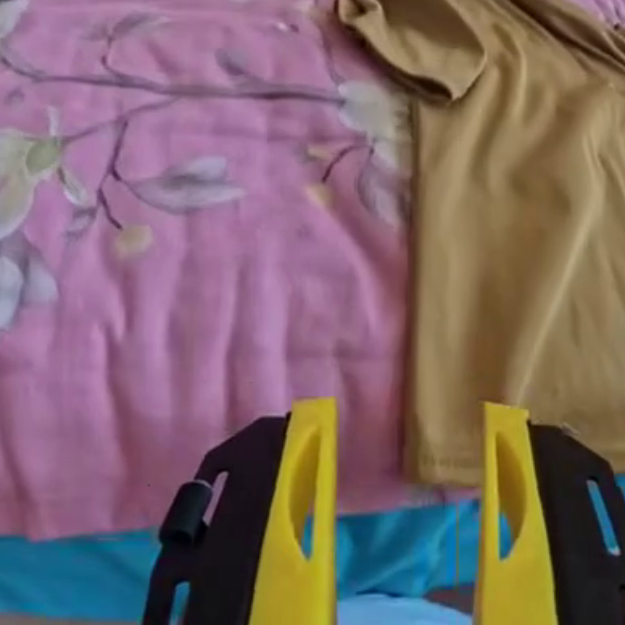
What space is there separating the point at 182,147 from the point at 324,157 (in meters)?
0.074

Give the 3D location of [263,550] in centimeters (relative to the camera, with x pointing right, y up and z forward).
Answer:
(-1.0, -4.2, 7.4)

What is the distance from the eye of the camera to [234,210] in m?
0.221

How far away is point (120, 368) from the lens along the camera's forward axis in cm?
18.6

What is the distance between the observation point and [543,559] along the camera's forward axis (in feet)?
0.207

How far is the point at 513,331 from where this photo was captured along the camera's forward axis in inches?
8.52

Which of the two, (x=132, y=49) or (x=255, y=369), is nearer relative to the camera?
(x=255, y=369)

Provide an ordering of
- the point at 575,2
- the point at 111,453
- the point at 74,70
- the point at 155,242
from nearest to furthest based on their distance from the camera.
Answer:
1. the point at 111,453
2. the point at 155,242
3. the point at 74,70
4. the point at 575,2

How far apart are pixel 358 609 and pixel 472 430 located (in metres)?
0.108

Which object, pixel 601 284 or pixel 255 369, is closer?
pixel 255 369

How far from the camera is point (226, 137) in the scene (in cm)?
23.6

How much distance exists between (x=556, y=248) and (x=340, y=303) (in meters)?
0.137

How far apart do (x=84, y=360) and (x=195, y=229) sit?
7.6cm

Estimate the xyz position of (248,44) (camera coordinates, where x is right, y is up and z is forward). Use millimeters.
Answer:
(-46, 166, 263)

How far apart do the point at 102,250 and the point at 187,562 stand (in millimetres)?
165

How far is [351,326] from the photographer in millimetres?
206

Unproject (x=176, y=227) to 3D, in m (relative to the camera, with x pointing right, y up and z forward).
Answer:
(-0.064, 0.040, 0.212)

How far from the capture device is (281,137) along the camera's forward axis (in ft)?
0.795

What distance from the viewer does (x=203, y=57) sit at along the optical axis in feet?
0.836

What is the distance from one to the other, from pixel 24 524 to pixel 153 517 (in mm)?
61

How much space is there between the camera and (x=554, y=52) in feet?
1.139

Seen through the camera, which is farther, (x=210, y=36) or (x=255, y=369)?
(x=210, y=36)

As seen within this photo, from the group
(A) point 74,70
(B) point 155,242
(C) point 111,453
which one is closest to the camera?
(C) point 111,453
